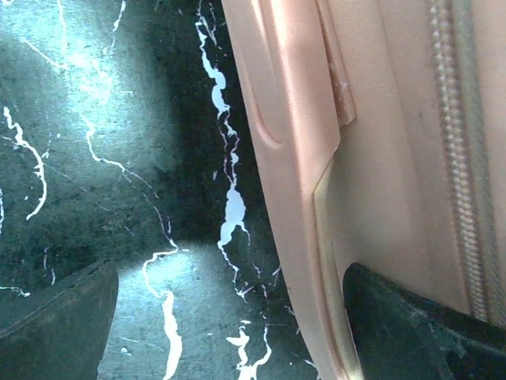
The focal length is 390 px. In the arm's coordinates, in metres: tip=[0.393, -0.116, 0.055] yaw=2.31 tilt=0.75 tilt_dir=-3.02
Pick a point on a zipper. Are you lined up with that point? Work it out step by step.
Zipper: pixel (450, 20)
Going straight down, the gripper lands at: (191, 240)
Error right in the image ≈ 0.012 m
Error up in the image ≈ 0.076 m
Image right, in the arm's axes = (cos(yaw), sin(yaw)) = (cos(2.31), sin(2.31)) = (-0.674, 0.739)
Image up, in the arm's axes = (-sin(yaw), cos(yaw)) = (-0.739, -0.674)
Move = error right * image right + error up * image up = 0.012 * (-0.674, 0.739) + 0.076 * (-0.739, -0.674) = (-0.064, -0.042) m
Goal = tip + move = (0.393, -0.116) + (-0.064, -0.042) = (0.329, -0.158) m
Length of the move = sqrt((-0.064)^2 + (-0.042)^2) = 0.077 m
Lined up (within 0.02 m)? 0.077 >= 0.02, so no
